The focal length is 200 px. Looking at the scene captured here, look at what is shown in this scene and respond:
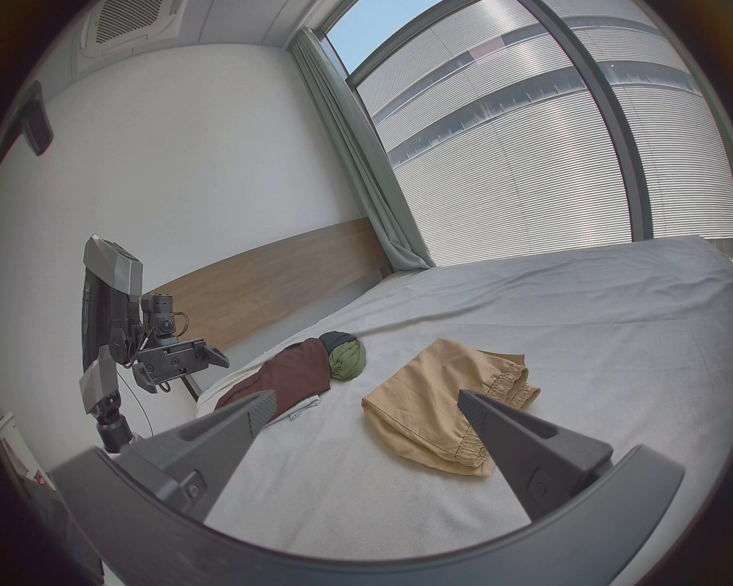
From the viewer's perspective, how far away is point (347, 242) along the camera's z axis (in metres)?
1.289

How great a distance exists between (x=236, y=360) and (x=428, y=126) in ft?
5.488

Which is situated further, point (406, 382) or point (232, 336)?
point (232, 336)

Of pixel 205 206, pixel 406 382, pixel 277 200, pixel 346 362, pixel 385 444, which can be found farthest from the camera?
pixel 277 200

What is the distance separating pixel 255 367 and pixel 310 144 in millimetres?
1474

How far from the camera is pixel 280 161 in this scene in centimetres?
105.8

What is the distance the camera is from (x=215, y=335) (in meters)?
0.751

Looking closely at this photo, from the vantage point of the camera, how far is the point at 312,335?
847mm

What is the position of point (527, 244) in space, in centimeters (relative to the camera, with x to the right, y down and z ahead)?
(89.5, -27.2, 88.6)

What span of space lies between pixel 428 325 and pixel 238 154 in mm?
1351

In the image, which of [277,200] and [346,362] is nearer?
[346,362]

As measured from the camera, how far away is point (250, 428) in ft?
0.213

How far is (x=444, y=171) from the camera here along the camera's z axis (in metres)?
1.017

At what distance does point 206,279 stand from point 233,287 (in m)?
0.131

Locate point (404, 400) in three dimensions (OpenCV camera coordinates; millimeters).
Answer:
(67, 185, 313)

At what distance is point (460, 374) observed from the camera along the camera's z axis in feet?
1.005

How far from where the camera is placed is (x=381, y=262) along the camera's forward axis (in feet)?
4.766

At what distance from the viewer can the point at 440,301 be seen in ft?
2.356

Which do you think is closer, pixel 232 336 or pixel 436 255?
pixel 232 336

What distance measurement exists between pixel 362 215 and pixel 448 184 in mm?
645

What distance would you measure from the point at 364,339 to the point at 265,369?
333 mm

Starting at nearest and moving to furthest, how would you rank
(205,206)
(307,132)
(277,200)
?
(205,206)
(277,200)
(307,132)

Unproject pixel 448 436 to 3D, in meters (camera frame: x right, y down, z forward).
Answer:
(0.108, 0.188, 0.214)
